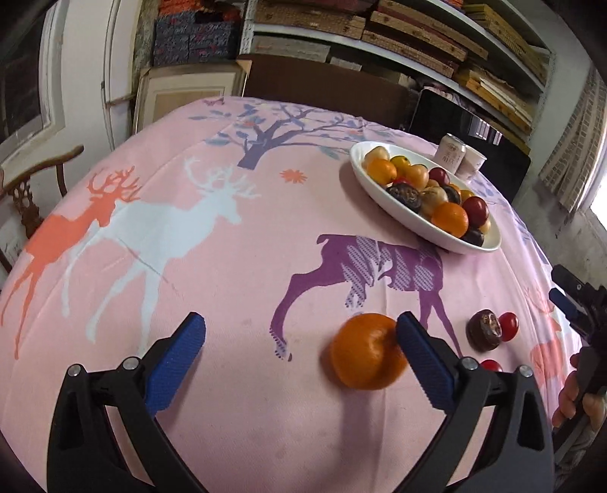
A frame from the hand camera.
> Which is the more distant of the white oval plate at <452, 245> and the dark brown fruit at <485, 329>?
The white oval plate is more distant.
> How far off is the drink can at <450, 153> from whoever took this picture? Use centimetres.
Its depth is about 41.3 centimetres.
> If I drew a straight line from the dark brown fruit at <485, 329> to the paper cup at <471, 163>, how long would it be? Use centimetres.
Best guess: 45.8 centimetres.
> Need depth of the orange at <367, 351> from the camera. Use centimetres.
It's about 11.0 centimetres away.
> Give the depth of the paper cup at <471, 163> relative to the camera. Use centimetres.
That's 42.0 centimetres.
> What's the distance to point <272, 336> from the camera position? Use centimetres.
About 14.3 centimetres from the camera.
